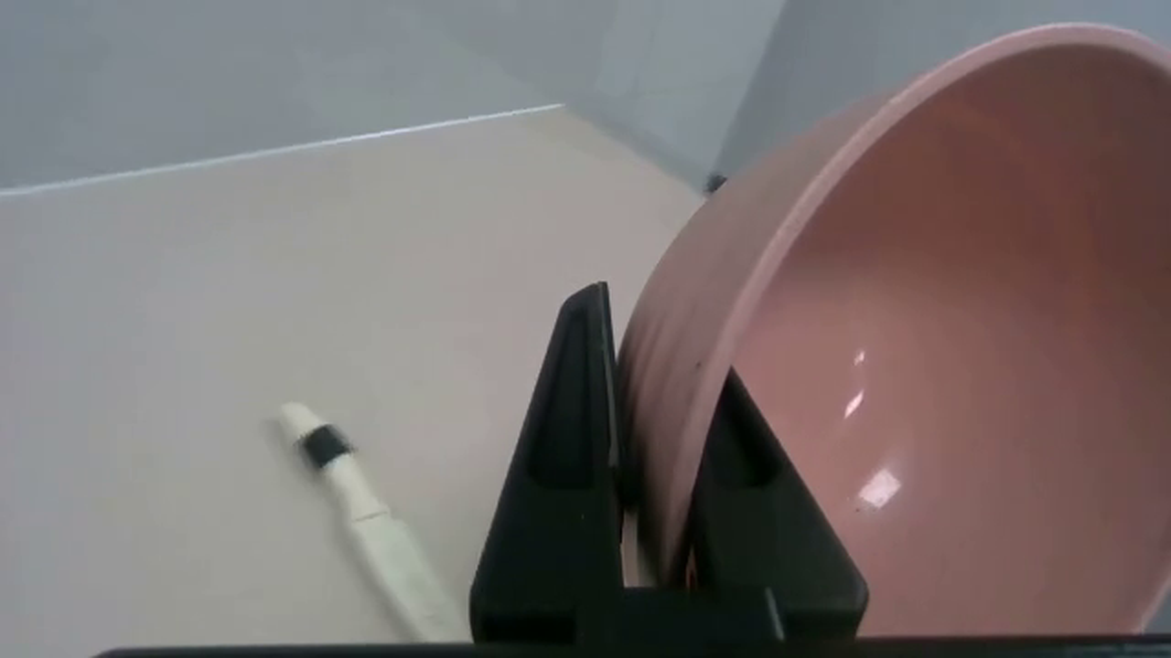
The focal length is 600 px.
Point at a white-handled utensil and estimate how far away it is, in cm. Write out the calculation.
Pixel: (366, 530)
Edge pixels: (350, 540), (391, 512)
Span in pixels = √((391 - 350)² + (540 - 512)²) = 50 px
Actual span ≈ 2.5 cm
Depth = focal length × actual span / span in pixels = 600 × 2.5 / 50 = 30.0 cm
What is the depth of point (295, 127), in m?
0.581
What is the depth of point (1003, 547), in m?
0.150
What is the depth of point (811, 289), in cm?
15.2
